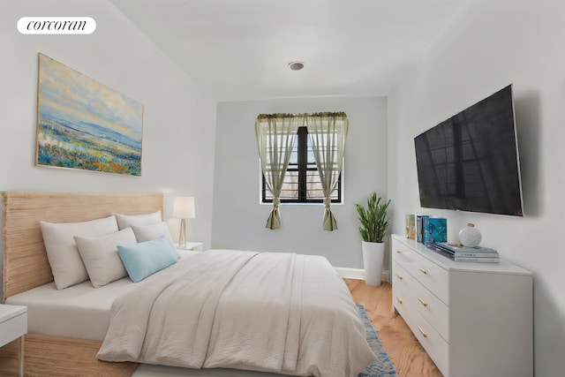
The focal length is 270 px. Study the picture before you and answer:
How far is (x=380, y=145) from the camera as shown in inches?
162

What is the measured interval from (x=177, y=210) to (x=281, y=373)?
2156mm

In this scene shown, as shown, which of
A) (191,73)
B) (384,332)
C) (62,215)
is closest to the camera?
(62,215)

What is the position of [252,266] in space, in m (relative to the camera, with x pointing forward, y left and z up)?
(2.21, 0.25, -0.65)

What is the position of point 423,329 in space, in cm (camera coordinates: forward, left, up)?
(196, -104, -105)

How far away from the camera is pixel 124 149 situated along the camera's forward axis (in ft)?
8.06

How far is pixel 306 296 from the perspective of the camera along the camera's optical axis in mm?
1615

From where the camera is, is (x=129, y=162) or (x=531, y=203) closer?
(x=531, y=203)

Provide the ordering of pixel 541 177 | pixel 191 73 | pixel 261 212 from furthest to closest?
pixel 261 212, pixel 191 73, pixel 541 177

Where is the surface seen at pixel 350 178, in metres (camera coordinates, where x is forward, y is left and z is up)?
(4.14, -1.05, 0.15)

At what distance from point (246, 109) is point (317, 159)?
4.76 ft

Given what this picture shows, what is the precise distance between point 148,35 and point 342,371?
10.7 ft

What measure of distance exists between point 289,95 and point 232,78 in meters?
0.97

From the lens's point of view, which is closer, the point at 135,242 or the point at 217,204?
the point at 135,242

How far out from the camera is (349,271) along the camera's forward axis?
405 centimetres

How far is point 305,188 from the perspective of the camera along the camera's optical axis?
4293 millimetres

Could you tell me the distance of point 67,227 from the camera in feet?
6.02

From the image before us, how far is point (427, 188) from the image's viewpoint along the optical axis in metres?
2.56

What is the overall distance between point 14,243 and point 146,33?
216cm

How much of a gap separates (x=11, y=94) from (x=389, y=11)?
2.80m

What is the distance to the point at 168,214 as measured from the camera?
3152 millimetres

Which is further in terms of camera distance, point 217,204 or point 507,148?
point 217,204

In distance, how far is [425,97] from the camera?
2.84 m
